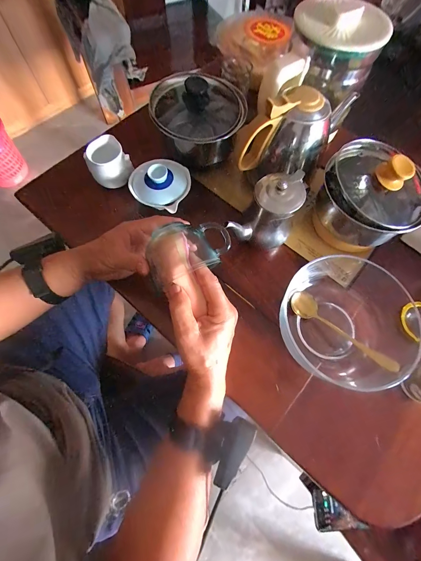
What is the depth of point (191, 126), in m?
0.43
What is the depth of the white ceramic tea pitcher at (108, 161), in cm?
45.8
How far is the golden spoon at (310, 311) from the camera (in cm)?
37.4
